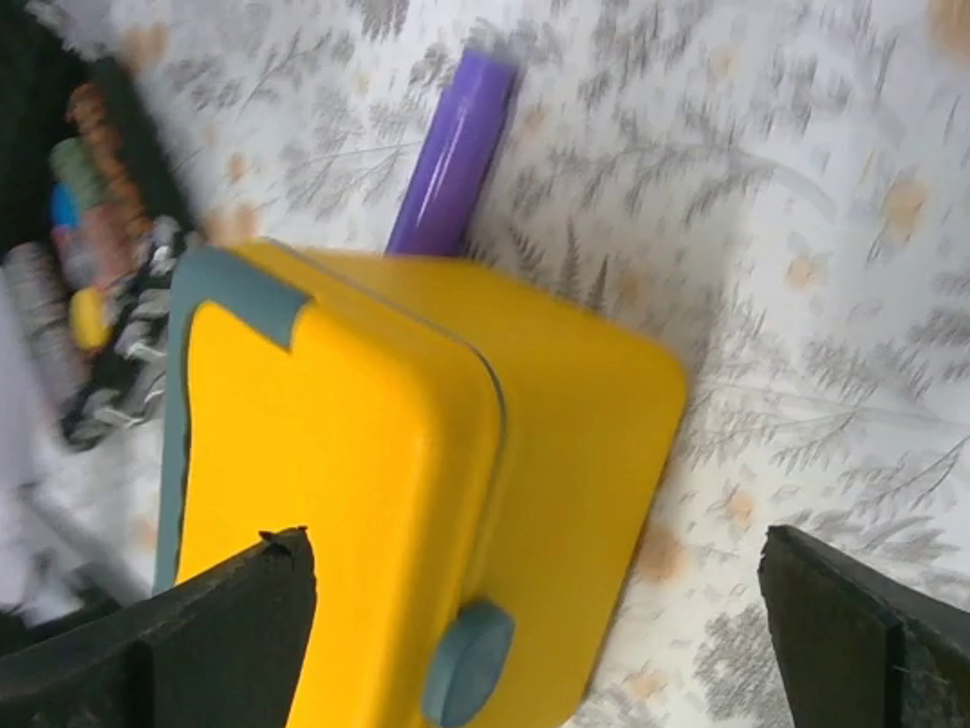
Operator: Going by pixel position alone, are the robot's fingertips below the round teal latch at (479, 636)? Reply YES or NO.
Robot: NO.
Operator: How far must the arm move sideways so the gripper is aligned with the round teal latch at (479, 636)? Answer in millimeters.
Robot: In the left-right direction, the round teal latch at (479, 636) is displaced from the claw by 20 millimeters left.
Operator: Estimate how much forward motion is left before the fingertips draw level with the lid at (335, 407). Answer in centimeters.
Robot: For the fingertips to be even with the lid at (335, 407), the arm must advance 8.1 centimeters.
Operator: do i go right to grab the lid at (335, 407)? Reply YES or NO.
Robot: NO
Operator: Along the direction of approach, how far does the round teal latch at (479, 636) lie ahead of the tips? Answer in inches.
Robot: The remaining forward travel before the fingers are even with the round teal latch at (479, 636) is 1.4 inches.
